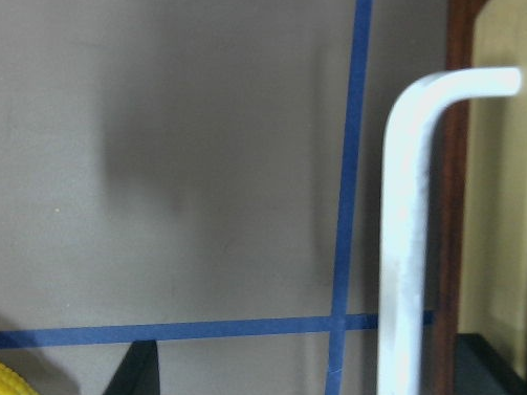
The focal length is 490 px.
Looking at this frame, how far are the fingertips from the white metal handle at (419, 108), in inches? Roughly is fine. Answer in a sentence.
From the fingertips, the distance to the white metal handle at (419, 108) comes to 3 in.
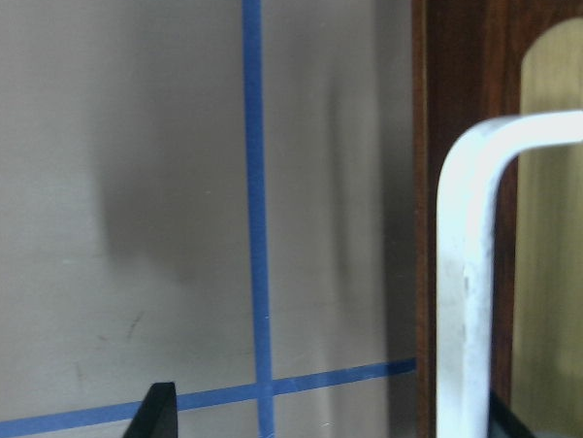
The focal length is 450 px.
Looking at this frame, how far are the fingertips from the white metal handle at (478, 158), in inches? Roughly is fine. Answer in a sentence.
From the fingertips, the distance to the white metal handle at (478, 158) comes to 4 in.
